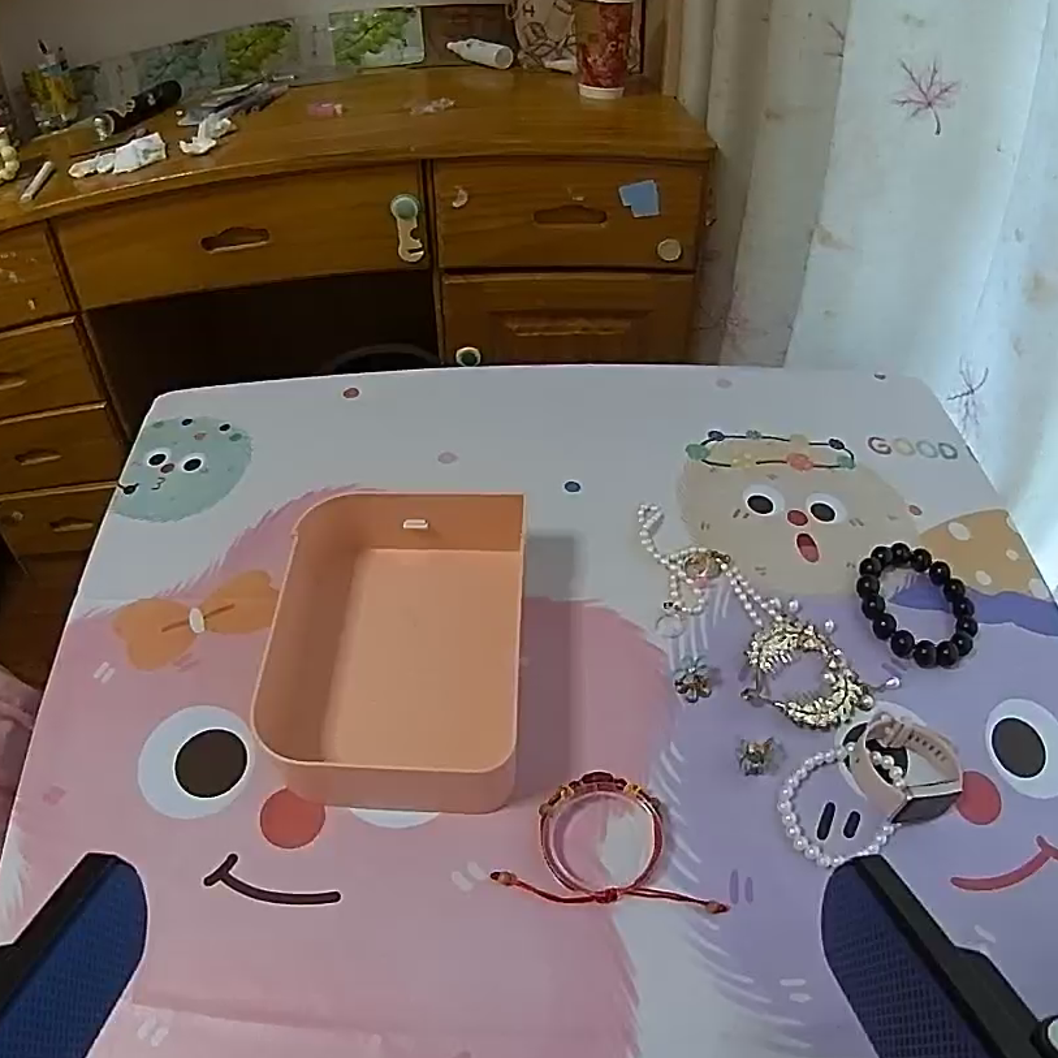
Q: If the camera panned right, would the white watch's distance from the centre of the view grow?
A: no
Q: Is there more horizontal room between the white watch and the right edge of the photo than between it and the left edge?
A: no
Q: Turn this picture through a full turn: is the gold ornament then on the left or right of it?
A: right
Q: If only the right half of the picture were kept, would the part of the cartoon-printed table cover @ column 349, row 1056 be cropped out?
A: yes
